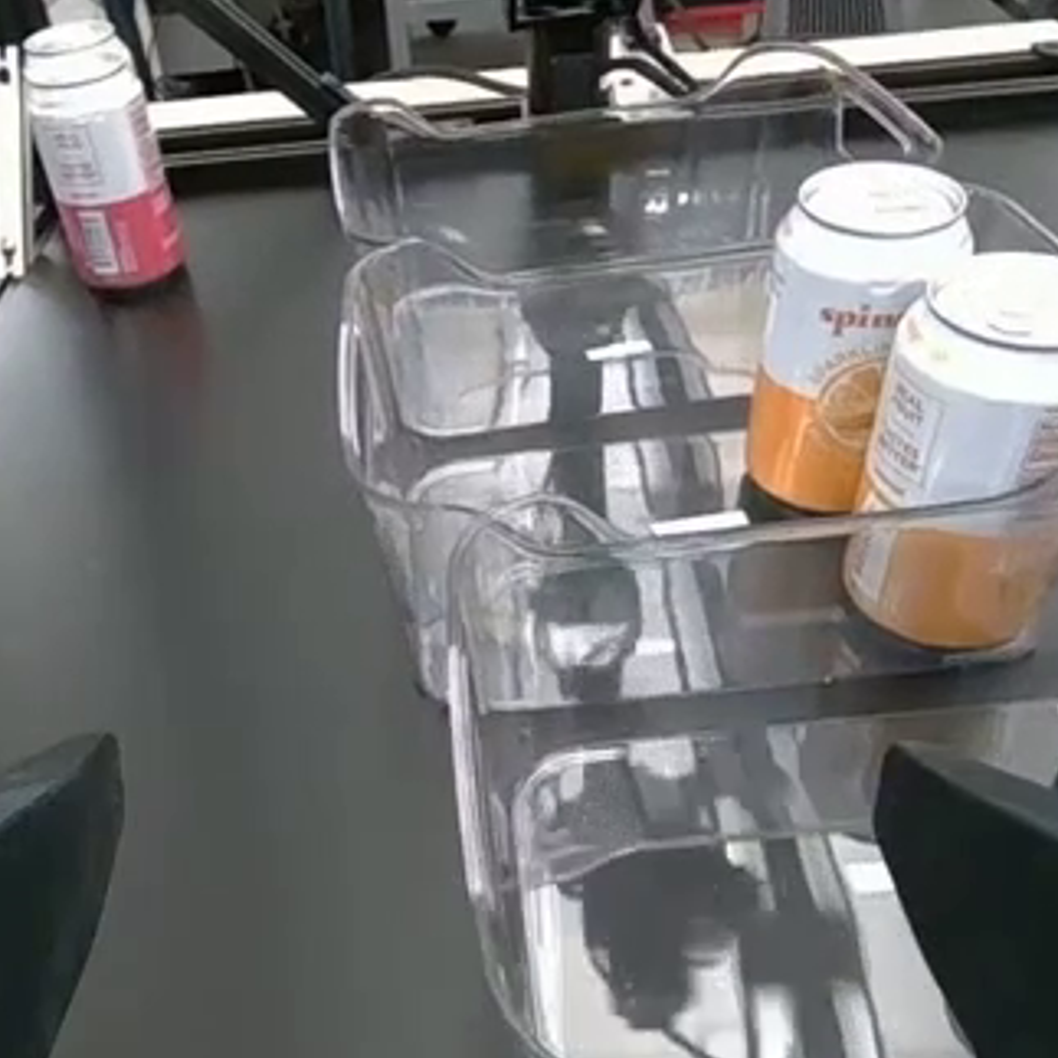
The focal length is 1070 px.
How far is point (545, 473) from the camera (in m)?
0.475
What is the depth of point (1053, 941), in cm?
8.2
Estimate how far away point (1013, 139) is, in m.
0.678
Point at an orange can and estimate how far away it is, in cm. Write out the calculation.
Location: (876, 221)
Endpoints: (757, 491), (910, 164)
Span in pixels = √((910 - 757)² + (491 - 164)²) = 361 px
Actual span ≈ 13.1 cm
Depth = focal length × actual span / span in pixels = 1070 × 13.1 / 361 = 38.8 cm
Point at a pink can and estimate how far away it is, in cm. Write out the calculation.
Location: (96, 145)
Endpoints: (47, 170), (154, 140)
Span in pixels = √((154 - 47)² + (170 - 140)²) = 111 px
Actual span ≈ 6.3 cm
Depth = focal length × actual span / span in pixels = 1070 × 6.3 / 111 = 60.7 cm
